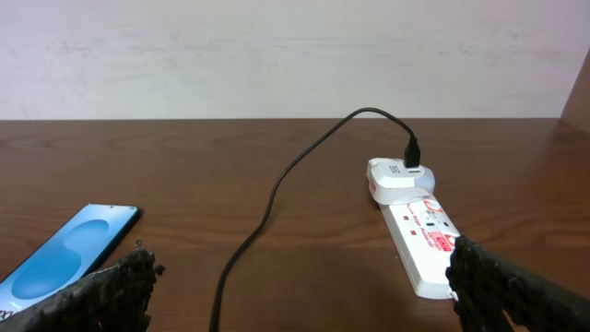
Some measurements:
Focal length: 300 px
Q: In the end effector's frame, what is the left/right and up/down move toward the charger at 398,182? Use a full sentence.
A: It's 115mm to the right and 82mm down in the gripper's frame.
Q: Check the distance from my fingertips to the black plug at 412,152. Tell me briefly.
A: About 276mm from the black plug at 412,152.
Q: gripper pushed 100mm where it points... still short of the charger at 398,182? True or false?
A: true
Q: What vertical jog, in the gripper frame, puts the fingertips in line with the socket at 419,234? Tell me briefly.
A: Move 115mm down.
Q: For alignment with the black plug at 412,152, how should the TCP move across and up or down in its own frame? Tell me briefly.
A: Move 132mm to the right and 54mm down.
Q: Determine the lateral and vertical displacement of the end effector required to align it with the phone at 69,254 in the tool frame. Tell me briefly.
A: Move the gripper 227mm to the left and 136mm down.
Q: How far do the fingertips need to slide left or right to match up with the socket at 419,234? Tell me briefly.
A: Something like 126mm to the right.
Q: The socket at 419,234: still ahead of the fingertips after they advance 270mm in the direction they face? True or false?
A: false
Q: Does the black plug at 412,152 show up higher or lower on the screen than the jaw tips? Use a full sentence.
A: In the image, the black plug at 412,152 appears higher than the jaw tips.
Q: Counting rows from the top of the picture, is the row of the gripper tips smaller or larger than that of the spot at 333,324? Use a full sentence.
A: The row number is smaller for the gripper tips.
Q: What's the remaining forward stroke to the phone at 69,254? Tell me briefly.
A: Estimated 162mm.
